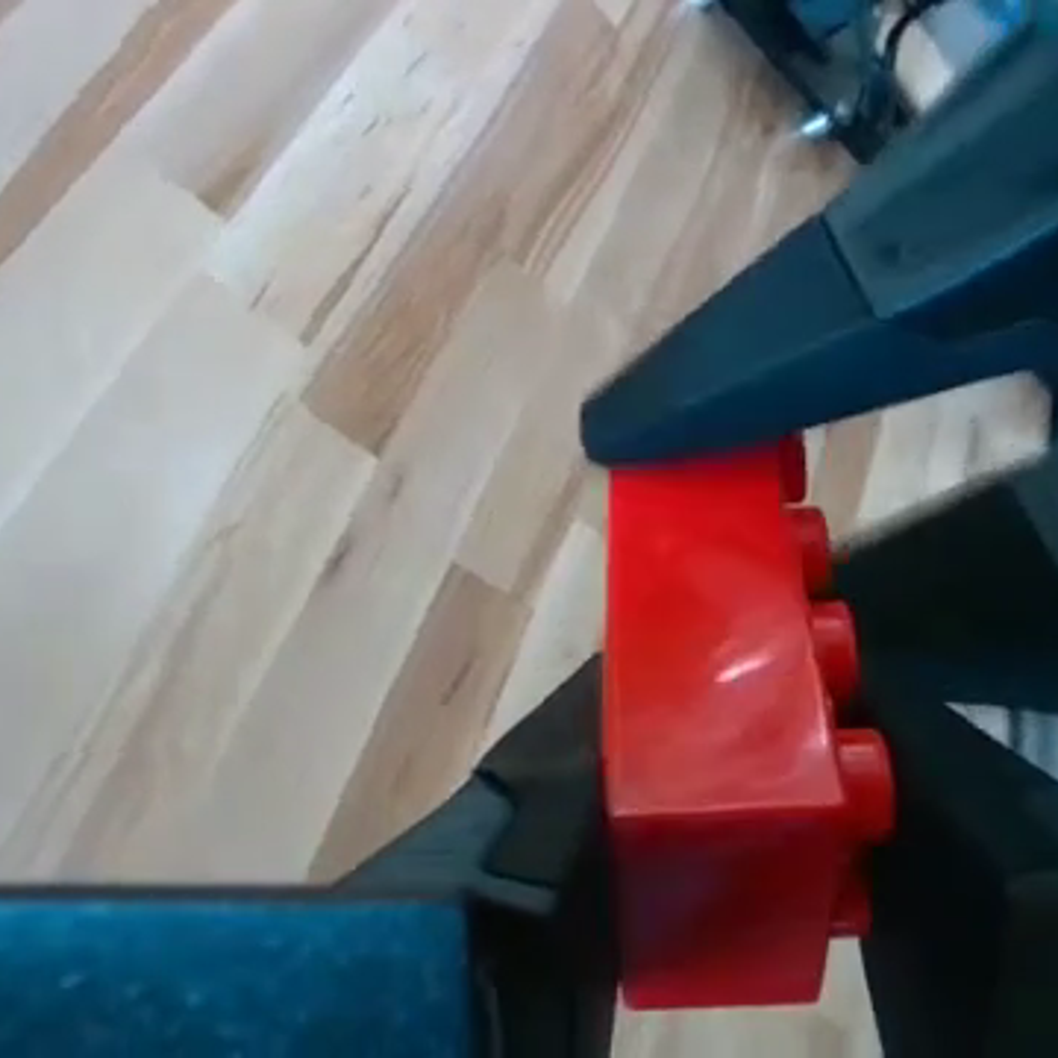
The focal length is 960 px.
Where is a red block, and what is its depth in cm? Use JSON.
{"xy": [745, 789], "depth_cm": 7.8}
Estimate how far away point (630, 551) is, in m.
0.100
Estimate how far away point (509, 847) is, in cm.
6.4
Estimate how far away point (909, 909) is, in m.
0.075
